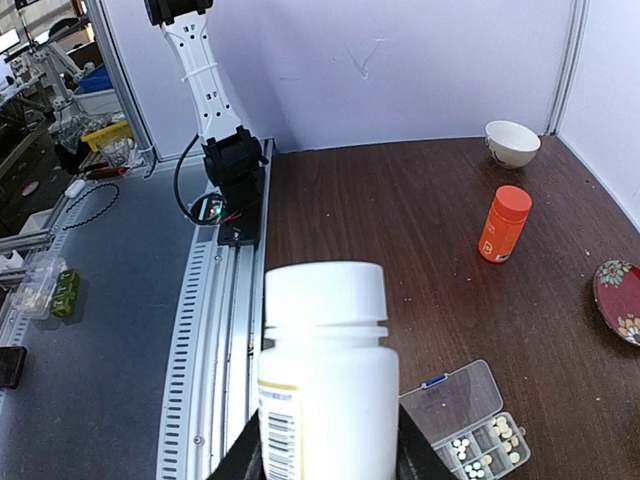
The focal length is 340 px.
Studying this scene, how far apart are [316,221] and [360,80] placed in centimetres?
32.9

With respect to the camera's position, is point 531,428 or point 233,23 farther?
point 233,23

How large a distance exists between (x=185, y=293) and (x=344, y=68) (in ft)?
1.701

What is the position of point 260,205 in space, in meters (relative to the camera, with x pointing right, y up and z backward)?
(-0.111, 0.056, -0.580)

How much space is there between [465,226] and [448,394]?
0.906ft

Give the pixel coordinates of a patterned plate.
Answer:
(620, 300)

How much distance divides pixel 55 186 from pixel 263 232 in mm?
2735

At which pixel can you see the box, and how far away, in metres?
[455, 400], 0.336 metres

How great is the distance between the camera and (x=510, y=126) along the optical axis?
0.612 metres

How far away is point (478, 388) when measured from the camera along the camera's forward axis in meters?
0.342

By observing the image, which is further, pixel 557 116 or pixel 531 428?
pixel 557 116

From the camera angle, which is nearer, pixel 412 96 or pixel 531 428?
pixel 531 428

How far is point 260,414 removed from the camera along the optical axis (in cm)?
6.7

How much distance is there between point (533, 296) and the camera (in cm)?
41.4

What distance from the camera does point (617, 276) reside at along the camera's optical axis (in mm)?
400

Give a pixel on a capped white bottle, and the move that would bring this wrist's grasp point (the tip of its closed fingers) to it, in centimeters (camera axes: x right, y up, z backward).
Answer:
[325, 370], offset (-0.2, 2.9, 3.1)

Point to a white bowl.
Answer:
(512, 143)

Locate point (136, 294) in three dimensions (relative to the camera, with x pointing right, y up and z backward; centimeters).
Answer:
(-29.7, -9.0, -47.5)

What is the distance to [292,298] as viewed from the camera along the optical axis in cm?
6.8

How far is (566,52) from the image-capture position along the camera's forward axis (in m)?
0.587

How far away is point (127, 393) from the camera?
364 millimetres
